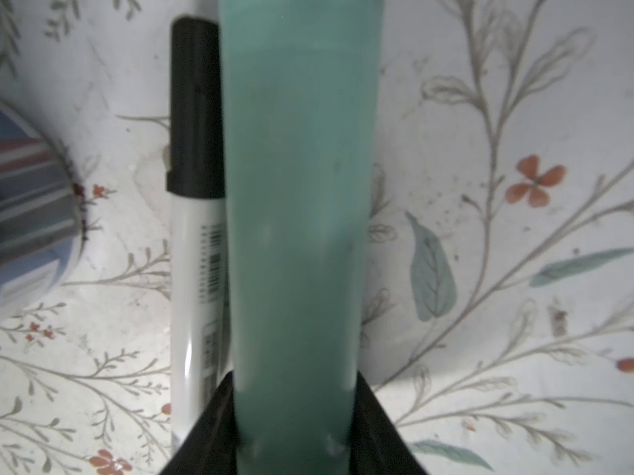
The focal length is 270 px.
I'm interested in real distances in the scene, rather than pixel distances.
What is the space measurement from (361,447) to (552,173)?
3.30 inches

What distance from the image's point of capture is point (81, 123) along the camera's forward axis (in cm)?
7.3

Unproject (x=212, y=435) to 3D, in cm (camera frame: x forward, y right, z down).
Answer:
(5.9, -2.4, 4.2)

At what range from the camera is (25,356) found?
0.10 meters

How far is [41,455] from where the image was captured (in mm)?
117

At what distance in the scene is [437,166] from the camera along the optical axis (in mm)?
78

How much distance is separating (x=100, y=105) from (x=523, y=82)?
115 mm

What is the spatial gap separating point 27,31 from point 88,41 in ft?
0.06

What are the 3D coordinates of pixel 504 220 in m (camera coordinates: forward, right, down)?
(0.082, 0.054, -0.005)

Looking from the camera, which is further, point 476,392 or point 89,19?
point 476,392

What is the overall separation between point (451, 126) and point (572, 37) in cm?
3.1

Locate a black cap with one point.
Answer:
(197,115)

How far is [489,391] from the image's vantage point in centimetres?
10.0

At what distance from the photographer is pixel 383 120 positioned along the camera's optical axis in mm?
74

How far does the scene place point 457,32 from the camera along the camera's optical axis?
0.223 ft

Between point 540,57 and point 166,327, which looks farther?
point 166,327

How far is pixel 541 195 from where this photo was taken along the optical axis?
0.08m
